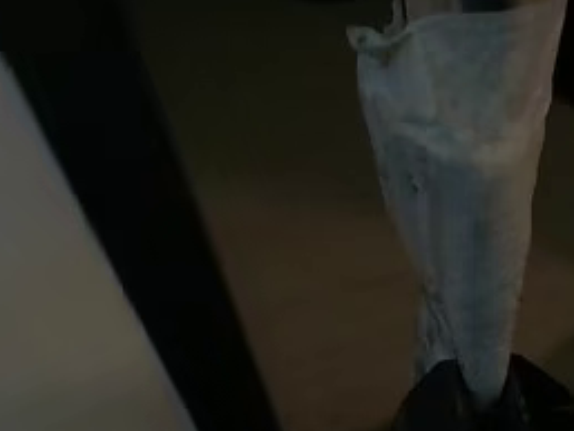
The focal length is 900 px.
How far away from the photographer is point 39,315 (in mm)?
334

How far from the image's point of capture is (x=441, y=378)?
0.090m

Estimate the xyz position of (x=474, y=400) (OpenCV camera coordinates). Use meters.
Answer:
(0.019, 0.019, 0.090)

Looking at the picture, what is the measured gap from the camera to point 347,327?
829mm

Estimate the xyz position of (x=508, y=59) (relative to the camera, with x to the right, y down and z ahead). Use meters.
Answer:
(0.019, -0.013, 0.074)

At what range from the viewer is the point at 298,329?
83.8 centimetres

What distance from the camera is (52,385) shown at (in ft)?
1.163

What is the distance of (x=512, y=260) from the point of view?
86 mm

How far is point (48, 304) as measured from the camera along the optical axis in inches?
13.04

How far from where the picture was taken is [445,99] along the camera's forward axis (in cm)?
7.7

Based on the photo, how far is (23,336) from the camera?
336 mm

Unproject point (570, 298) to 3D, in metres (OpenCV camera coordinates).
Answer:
(0.265, 0.077, 0.806)
